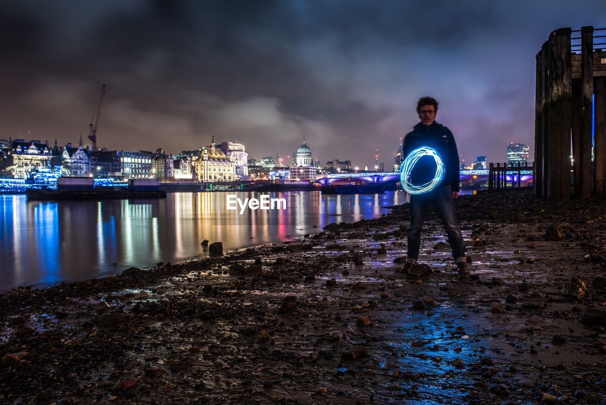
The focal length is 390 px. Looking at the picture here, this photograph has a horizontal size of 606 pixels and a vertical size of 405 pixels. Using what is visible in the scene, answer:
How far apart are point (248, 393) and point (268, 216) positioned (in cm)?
3241

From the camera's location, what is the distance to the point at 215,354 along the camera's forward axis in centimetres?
416

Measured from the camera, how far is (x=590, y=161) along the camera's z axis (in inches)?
676

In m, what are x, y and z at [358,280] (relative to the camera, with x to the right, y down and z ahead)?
(1.03, 1.45, 7.27)

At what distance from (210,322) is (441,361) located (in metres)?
3.02

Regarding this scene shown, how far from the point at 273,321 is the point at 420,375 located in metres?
2.21

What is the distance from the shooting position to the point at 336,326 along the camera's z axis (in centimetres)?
476

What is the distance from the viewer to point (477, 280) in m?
6.60

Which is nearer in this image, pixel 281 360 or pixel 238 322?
pixel 281 360

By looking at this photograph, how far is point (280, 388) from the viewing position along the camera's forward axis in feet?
11.0

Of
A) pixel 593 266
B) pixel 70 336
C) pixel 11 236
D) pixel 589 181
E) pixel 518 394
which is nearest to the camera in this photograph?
pixel 518 394

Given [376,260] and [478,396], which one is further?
[376,260]

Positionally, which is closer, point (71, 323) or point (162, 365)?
point (162, 365)

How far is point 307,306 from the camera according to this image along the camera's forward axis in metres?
5.72

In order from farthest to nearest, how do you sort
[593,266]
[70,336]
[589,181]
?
[589,181] > [593,266] > [70,336]

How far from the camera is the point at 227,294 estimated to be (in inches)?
268

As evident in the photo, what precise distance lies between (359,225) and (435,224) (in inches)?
174

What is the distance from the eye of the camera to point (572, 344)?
3.78 metres

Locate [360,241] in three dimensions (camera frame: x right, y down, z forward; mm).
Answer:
(2051, 1364, 13820)

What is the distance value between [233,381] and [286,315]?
6.15ft

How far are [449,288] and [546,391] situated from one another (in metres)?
3.27

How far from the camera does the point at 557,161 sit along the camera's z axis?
1720 centimetres

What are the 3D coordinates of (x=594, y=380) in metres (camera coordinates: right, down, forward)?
(2.29, 1.40, 3.08)
